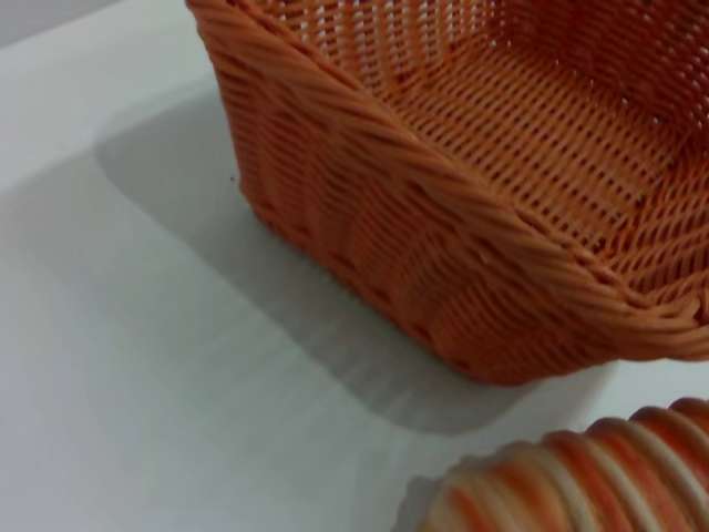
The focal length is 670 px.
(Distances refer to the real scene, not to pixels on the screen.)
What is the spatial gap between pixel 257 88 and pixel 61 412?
0.115 meters

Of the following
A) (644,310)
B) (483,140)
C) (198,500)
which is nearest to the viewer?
(644,310)

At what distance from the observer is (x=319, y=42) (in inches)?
10.97

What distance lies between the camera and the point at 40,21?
318 mm

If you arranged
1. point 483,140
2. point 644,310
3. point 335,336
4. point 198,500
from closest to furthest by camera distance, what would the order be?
point 644,310
point 198,500
point 335,336
point 483,140

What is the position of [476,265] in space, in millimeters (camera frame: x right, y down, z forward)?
(34, -1, 178)

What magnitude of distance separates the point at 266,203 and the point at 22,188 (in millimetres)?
93

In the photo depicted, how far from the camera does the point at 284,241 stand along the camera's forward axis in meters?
0.271

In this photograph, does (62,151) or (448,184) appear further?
(62,151)

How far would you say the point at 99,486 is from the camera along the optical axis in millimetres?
195

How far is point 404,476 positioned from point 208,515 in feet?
0.206

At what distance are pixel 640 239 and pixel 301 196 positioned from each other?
0.480 feet

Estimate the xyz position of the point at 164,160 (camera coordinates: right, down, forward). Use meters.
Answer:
(-0.077, -0.046, 0.285)

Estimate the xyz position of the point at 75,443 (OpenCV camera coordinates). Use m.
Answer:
(-0.080, 0.052, 0.202)

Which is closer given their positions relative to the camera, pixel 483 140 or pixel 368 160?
pixel 368 160

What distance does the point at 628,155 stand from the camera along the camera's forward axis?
34.2 cm

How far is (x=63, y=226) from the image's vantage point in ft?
0.825

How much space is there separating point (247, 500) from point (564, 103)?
0.264 metres

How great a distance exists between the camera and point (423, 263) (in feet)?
0.650

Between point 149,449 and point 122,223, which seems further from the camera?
point 122,223

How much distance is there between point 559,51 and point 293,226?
0.734 feet

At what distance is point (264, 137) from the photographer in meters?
0.219

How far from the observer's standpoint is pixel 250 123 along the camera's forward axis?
8.66 inches
